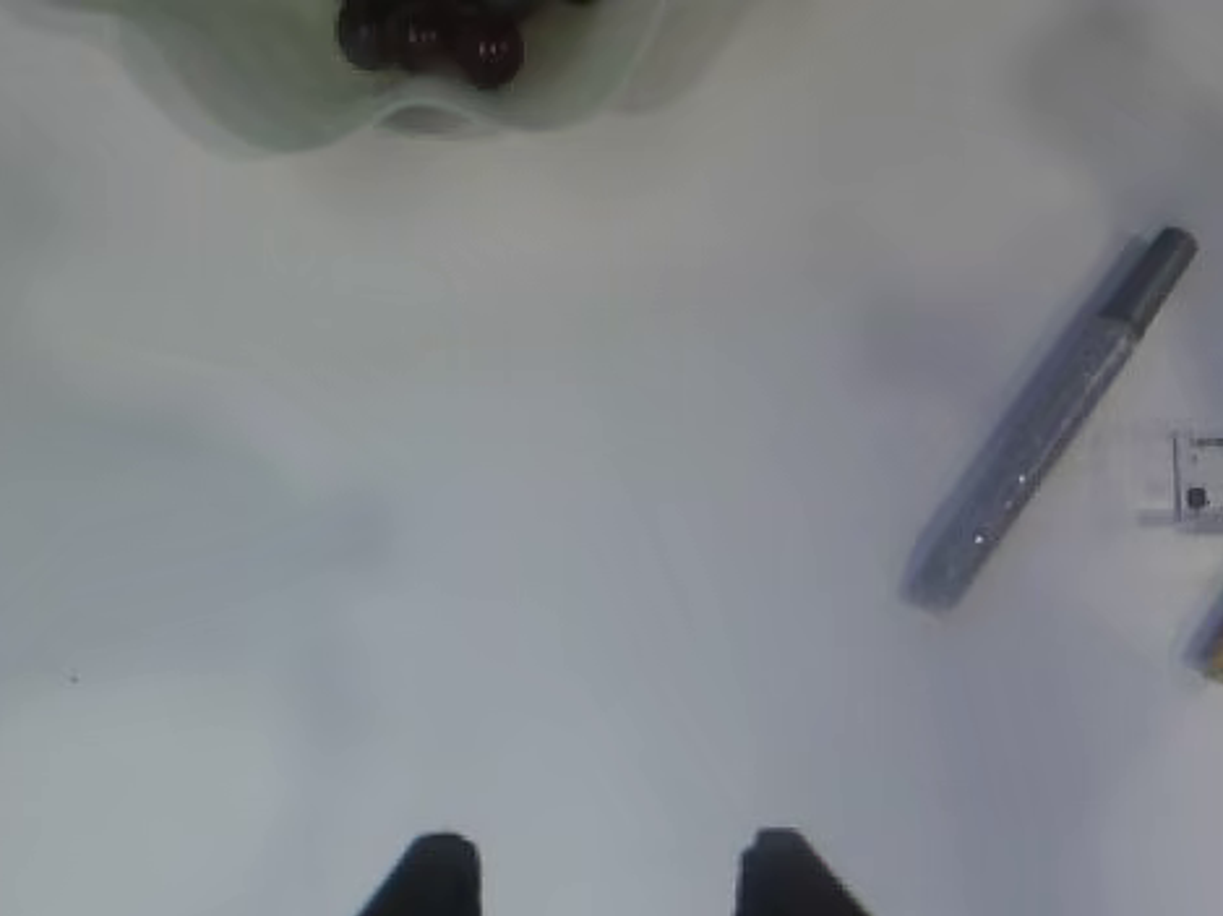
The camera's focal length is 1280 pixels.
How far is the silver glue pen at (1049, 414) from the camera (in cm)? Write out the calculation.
Physical span ≈ 13.0 cm
Edges: (917, 602), (1179, 231)
Span in pixels = √((1179 - 917)² + (602 - 231)²) = 454 px
Distance = focal length × physical span / span in pixels = 1280 × 13.0 / 454 = 36.7 cm
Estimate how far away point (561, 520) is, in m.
0.358
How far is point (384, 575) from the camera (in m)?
0.353
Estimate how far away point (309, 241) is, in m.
0.363
